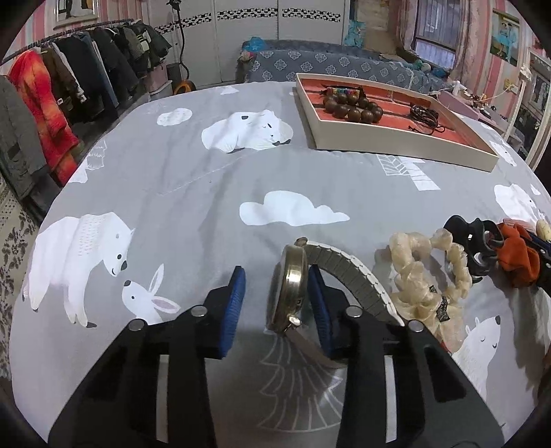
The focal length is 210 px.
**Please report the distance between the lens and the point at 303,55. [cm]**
The depth is 111.1 centimeters.

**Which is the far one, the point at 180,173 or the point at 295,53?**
The point at 295,53 is the farther one.

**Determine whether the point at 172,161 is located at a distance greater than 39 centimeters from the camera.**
No

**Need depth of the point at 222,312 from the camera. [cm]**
It's about 7.8 centimeters away.

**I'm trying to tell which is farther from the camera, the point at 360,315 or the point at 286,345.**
I'd go with the point at 286,345.

